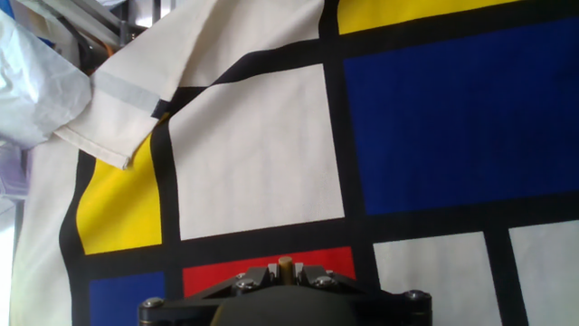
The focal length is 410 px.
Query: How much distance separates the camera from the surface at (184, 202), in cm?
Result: 41.0 cm.
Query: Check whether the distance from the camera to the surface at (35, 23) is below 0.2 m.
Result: No.
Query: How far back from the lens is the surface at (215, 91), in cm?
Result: 40.6 cm.
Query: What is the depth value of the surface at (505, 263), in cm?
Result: 35.3 cm.
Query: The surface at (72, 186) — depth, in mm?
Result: 426 mm.
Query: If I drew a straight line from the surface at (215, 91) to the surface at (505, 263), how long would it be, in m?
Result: 0.307 m.
